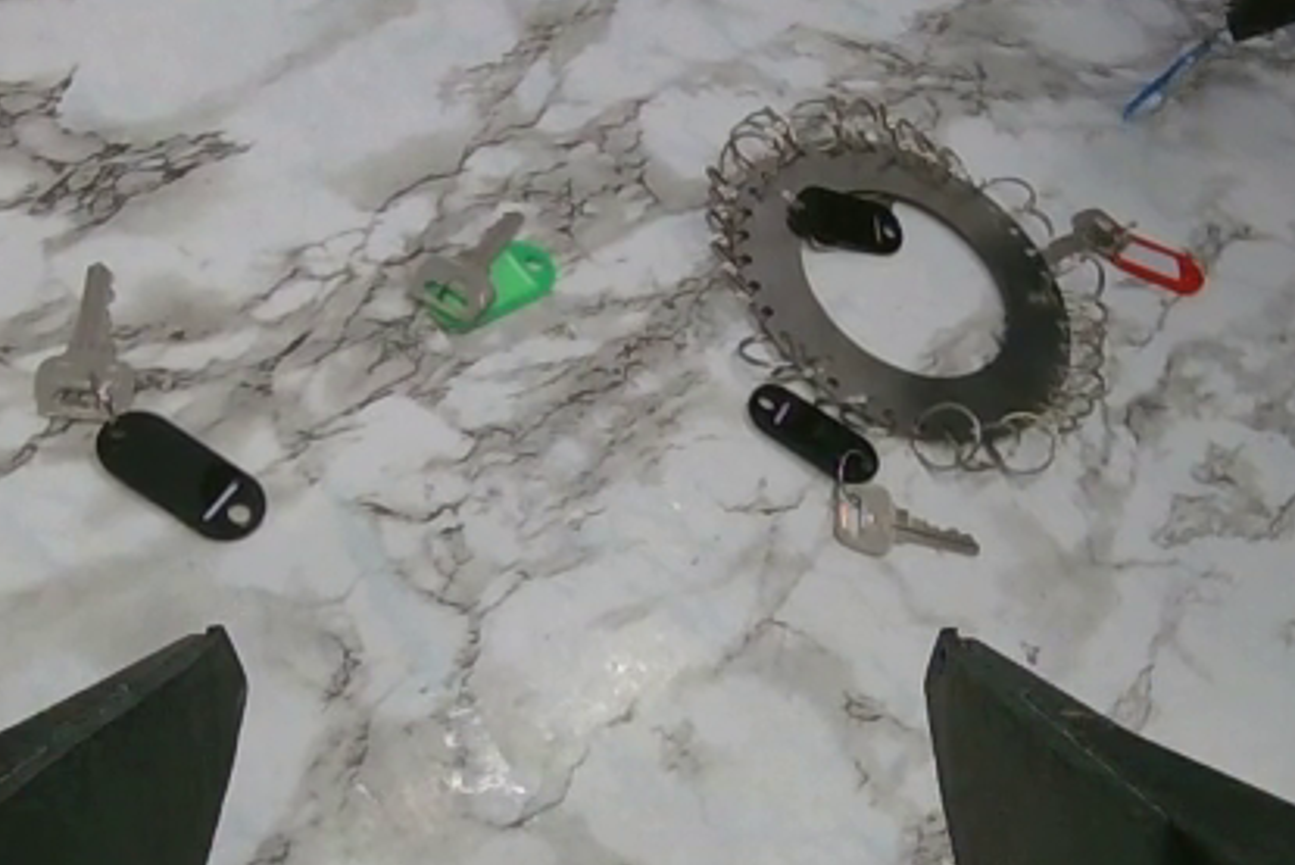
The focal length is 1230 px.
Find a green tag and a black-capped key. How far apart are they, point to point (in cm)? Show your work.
Green tag: pixel (522, 270), depth ≈ 40.1 cm
Black-capped key: pixel (148, 454), depth ≈ 32.8 cm
Difference in the image plane ≈ 11.4 cm
Depth difference = 40.1 - 32.8 = 7.3 cm
Total distance = sqrt(difference in the image plane^2 + depth difference^2) = sqrt(11.4^2 + 7.3^2) = 13.5 cm
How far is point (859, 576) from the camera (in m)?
0.389
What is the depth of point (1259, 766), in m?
0.405
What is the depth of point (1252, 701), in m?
0.418
